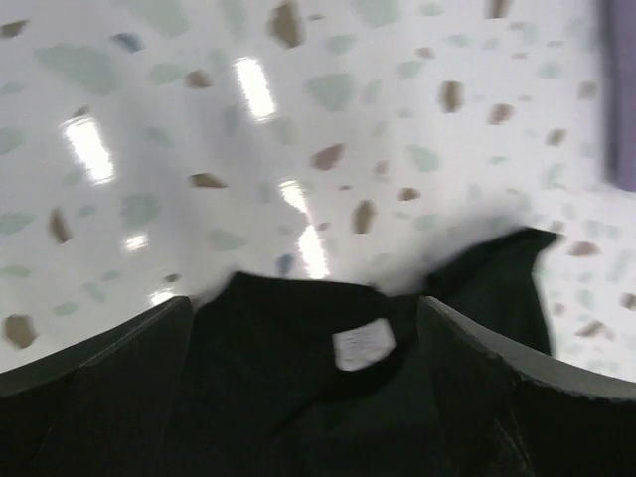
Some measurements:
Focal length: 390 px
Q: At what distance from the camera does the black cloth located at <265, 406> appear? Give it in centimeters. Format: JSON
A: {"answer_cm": 24.5}
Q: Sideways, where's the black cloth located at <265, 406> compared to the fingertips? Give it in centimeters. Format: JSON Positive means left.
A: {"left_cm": 2.9}
